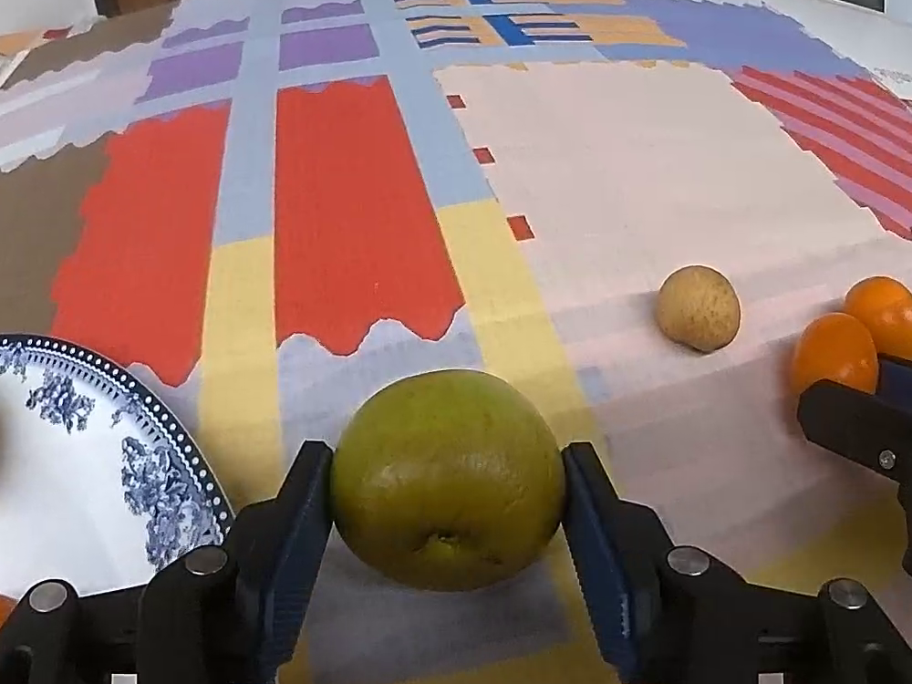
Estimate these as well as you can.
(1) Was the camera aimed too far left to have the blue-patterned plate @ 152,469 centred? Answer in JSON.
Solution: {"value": "no"}
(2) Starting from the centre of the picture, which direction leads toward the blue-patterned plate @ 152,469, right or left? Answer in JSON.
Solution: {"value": "left"}
